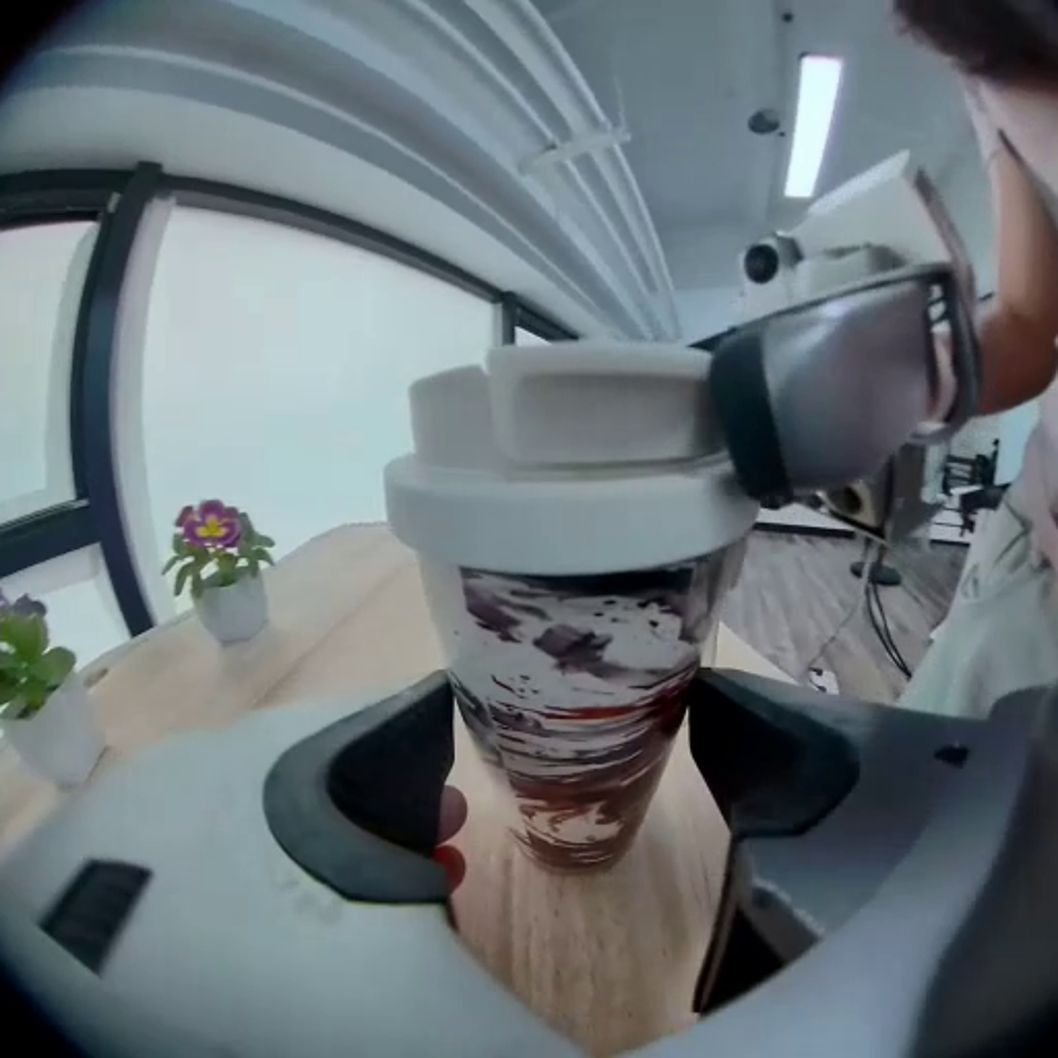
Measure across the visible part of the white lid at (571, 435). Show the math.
Actual size ≈ 3.9 cm
Endpoints: (571, 344), (571, 573)
Size in the image = 573 - 344 = 229 px
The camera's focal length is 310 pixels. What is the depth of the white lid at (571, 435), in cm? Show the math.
Depth = focal length * actual size / size in the image = 310 * 3.9 / 229 = 5.3 cm
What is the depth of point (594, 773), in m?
0.081
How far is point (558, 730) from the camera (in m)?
0.073
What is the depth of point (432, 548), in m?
0.060
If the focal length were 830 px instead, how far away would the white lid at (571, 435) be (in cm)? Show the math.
Depth = focal length * actual size / size in the image = 830 * 3.9 / 229 = 14.1 cm
